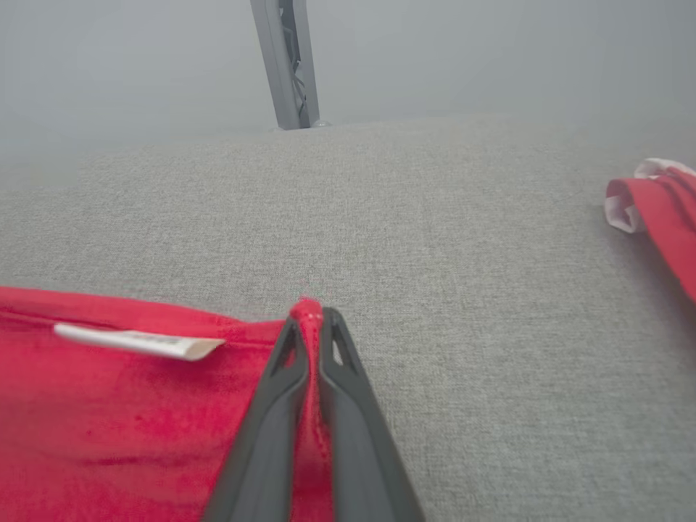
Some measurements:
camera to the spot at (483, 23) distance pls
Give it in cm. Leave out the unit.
51.6
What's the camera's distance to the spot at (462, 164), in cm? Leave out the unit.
25.0
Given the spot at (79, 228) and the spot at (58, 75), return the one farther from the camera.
spot at (58, 75)
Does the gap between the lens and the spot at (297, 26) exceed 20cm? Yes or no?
yes
